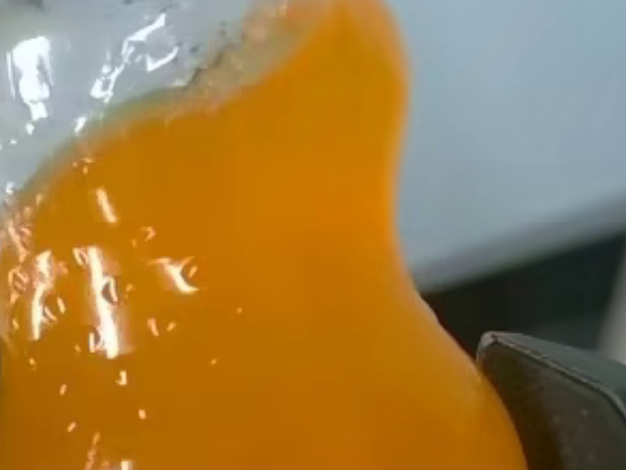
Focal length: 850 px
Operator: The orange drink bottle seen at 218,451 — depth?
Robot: Roughly 77 mm from the viewpoint.
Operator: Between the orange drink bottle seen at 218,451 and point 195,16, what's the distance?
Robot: Looks like 45 mm.
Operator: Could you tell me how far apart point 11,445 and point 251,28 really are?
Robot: Close to 49 mm.
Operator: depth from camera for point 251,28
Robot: Roughly 90 mm from the viewpoint.
